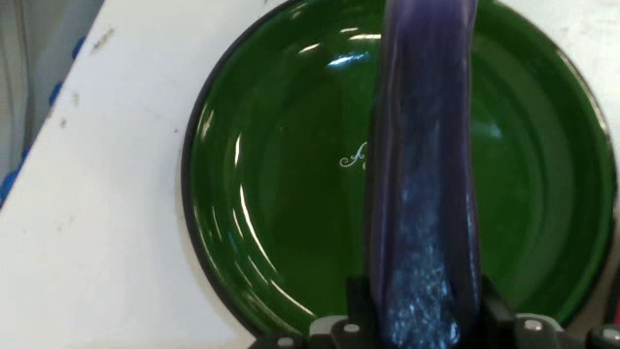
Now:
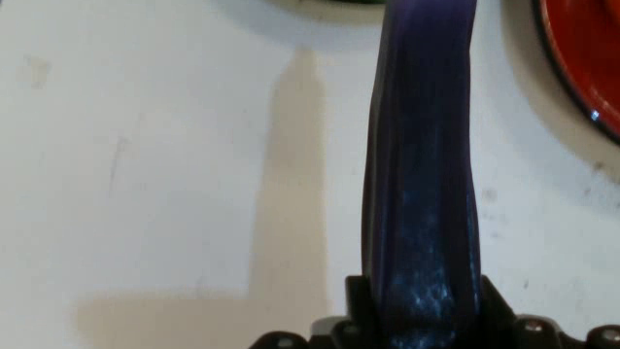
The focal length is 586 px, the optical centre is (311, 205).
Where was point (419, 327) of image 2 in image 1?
moved
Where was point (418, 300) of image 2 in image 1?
moved
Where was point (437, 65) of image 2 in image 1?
moved
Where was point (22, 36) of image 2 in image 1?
out of view
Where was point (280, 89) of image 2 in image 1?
out of view
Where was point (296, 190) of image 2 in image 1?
out of view
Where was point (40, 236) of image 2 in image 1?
out of view
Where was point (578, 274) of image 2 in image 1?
out of view
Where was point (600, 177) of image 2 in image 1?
out of view
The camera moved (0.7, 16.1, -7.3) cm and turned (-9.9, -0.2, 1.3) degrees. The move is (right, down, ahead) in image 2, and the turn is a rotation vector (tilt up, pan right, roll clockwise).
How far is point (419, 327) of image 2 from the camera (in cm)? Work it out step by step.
Match in image 1: it moved, so can't triangulate
Estimated depth ≈ 15.3 cm
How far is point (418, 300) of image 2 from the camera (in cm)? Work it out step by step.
Match in image 1: it moved, so can't triangulate
Estimated depth ≈ 15.5 cm
